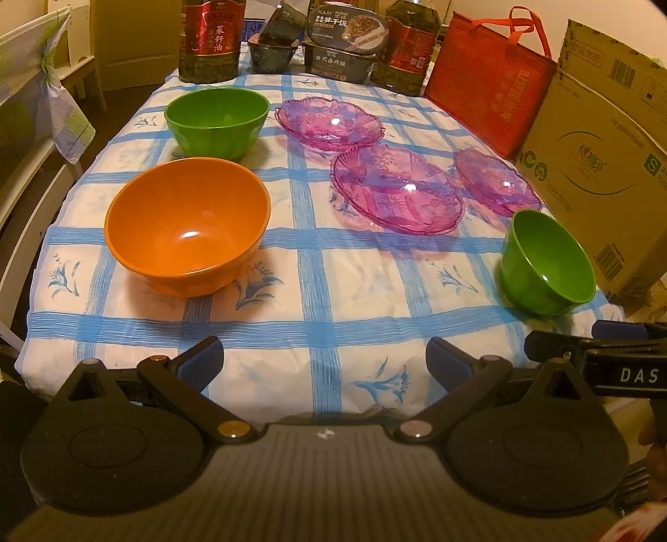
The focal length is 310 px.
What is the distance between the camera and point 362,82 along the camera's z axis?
0.741 meters

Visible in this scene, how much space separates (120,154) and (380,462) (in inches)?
20.84

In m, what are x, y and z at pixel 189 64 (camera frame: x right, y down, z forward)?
(-0.326, -0.480, 0.582)

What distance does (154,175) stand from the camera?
10.73 inches

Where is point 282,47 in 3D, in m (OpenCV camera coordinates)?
(-0.108, -0.544, 0.639)

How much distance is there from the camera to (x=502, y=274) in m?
0.350

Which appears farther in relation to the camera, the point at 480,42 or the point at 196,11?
the point at 480,42

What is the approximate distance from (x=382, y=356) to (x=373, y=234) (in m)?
0.157

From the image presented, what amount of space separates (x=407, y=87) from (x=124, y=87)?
80.82 inches

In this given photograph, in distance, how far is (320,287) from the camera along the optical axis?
31.4 cm

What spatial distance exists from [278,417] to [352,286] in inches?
6.02

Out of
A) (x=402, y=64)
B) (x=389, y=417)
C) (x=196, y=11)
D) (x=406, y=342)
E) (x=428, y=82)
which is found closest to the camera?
(x=389, y=417)

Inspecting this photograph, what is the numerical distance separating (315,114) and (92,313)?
0.481 m

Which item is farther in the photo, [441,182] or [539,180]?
[539,180]

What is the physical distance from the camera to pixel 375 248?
1.180 feet

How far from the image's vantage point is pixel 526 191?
19.15 inches

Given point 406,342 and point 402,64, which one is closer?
point 406,342

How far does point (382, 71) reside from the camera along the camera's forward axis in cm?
74.3

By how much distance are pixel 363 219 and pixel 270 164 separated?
0.526 ft

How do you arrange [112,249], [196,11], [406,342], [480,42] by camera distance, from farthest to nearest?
1. [480,42]
2. [196,11]
3. [406,342]
4. [112,249]

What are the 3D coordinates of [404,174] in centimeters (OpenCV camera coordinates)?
(12.3, -14.0, 45.9)

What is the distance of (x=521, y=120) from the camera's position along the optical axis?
553 mm

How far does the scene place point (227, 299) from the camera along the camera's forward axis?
28.5 cm
